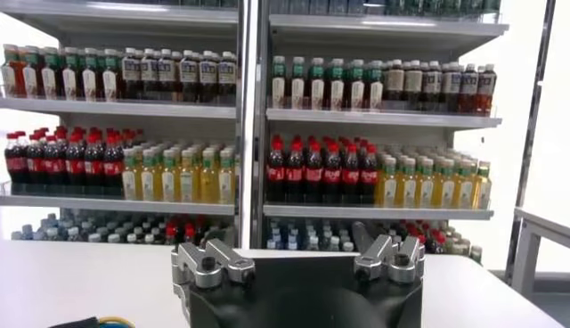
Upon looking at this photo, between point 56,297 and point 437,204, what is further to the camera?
point 437,204

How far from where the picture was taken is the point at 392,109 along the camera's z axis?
44.30 inches

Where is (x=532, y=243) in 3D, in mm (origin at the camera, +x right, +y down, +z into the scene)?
(778, 250, 922)

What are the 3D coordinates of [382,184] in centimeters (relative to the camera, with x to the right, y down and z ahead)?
(36.1, 7.2, 111.6)

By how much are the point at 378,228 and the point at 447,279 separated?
0.824 m

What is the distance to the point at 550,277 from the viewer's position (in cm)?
185.5

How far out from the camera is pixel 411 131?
144.2cm

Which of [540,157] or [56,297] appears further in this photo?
[540,157]

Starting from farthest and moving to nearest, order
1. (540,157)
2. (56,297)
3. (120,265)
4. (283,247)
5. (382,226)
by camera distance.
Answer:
(540,157)
(382,226)
(283,247)
(120,265)
(56,297)

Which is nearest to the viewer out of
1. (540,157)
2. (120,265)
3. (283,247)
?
(120,265)

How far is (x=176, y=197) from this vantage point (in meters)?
1.117

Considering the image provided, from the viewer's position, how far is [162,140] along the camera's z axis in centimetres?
138.4

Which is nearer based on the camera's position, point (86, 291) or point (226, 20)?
point (86, 291)

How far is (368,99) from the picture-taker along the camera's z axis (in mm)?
1122

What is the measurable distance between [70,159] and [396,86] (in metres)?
1.260

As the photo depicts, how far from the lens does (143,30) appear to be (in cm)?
120.6

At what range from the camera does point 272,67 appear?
1.092 meters

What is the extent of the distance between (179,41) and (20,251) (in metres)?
1.041

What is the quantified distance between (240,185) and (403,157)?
2.102 ft

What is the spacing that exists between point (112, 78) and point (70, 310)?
93.6cm

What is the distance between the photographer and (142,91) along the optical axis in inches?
43.36

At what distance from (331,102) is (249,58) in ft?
1.160

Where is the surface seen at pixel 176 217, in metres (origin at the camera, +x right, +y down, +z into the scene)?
(-0.492, 0.232, 1.282)
